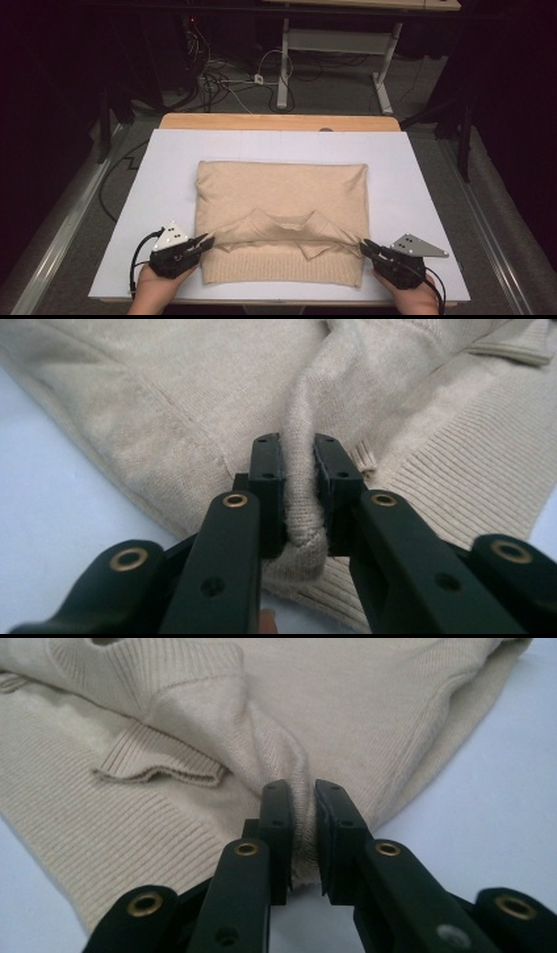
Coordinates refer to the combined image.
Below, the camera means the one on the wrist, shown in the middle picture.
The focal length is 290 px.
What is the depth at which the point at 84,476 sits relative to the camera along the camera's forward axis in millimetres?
118

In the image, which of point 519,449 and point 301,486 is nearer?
point 301,486

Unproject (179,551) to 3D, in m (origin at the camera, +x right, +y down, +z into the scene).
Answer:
(-0.025, 0.019, 0.071)

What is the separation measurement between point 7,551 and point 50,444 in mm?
49

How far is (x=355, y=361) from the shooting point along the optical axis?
0.135 m

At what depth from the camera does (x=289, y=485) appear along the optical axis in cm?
9.1

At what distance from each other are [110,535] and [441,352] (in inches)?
8.24

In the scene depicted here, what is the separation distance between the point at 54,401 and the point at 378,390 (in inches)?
6.10

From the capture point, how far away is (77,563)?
0.326 ft

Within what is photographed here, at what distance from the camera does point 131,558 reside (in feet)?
0.202

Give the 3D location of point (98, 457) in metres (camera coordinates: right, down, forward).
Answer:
(-0.075, -0.008, 0.118)

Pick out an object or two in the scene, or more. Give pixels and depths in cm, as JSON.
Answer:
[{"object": "sweater", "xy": [163, 398], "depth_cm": 11.3}]

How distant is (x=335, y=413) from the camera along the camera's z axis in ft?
0.410

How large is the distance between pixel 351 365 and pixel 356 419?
2.5 centimetres

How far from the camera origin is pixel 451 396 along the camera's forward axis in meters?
0.175

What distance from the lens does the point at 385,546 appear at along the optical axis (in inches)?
2.46

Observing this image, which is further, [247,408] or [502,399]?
[502,399]

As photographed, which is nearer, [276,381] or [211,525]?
[211,525]
